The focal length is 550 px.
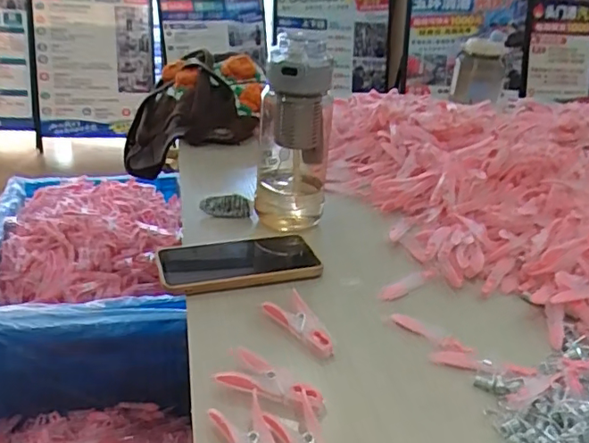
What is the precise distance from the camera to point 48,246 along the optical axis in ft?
3.970

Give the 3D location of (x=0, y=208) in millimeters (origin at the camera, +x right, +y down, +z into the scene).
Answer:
(-717, -32, 1341)

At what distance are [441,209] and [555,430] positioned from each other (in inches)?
13.19

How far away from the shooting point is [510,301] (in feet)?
1.763

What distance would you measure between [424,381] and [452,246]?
0.194 metres

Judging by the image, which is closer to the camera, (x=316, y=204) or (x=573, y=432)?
(x=573, y=432)

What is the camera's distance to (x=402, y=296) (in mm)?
525

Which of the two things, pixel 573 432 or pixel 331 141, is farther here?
pixel 331 141

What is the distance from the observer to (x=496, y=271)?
563 millimetres

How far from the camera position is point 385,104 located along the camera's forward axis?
0.928 metres

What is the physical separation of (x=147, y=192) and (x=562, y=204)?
1.050m

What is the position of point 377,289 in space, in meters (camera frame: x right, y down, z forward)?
(0.081, 0.067, 0.538)

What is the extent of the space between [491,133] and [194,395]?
1.843ft

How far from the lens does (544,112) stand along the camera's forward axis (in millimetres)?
1081

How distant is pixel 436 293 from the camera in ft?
1.760

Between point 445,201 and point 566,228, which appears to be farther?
point 445,201

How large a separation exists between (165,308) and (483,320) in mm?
649

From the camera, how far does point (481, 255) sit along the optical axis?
0.571 meters

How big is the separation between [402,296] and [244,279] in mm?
151

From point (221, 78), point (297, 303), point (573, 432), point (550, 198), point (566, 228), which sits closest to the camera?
point (573, 432)

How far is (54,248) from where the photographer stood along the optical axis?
120.8cm

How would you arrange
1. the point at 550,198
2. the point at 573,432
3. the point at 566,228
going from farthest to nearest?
1. the point at 550,198
2. the point at 566,228
3. the point at 573,432

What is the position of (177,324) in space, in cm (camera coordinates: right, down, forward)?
(-21.7, 19.0, 101.6)
